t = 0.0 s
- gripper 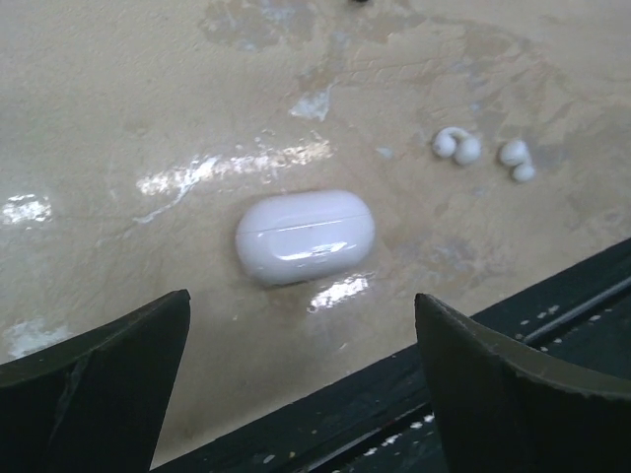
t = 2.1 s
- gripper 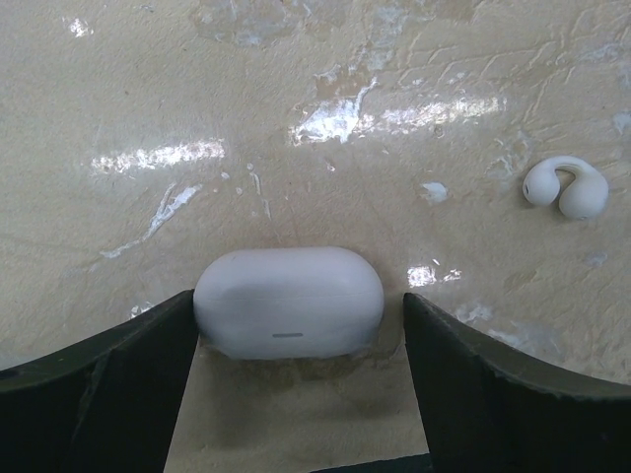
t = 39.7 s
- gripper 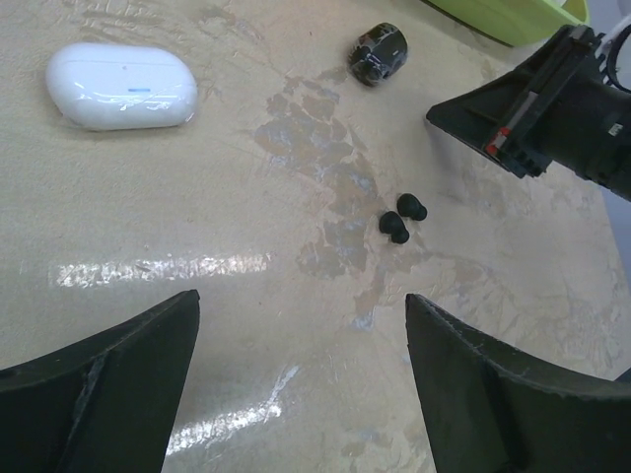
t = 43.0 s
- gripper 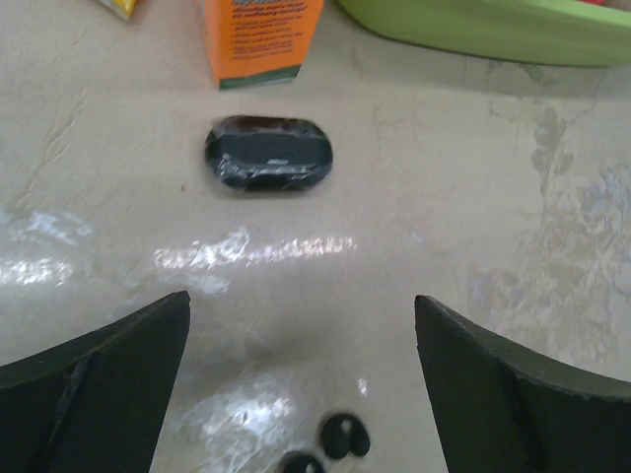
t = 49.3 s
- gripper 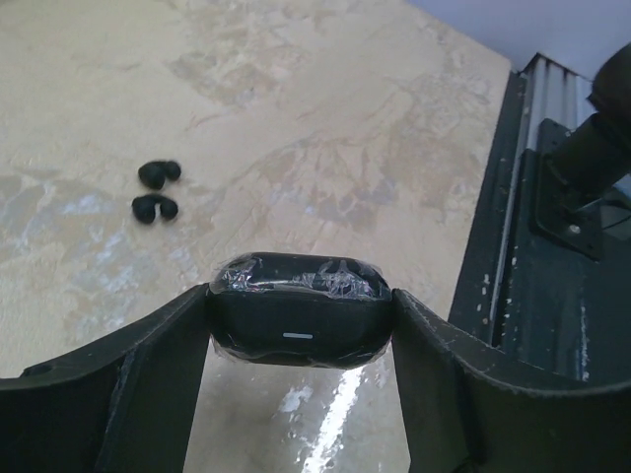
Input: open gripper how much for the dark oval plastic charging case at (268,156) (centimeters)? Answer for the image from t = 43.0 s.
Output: 3.7 centimeters
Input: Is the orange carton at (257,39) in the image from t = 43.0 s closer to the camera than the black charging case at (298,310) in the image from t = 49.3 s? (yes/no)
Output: No
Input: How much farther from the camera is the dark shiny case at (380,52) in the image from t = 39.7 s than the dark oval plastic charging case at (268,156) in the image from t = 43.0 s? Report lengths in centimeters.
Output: 11.1 centimeters
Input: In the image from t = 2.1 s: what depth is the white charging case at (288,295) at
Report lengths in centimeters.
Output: 12.8 centimeters
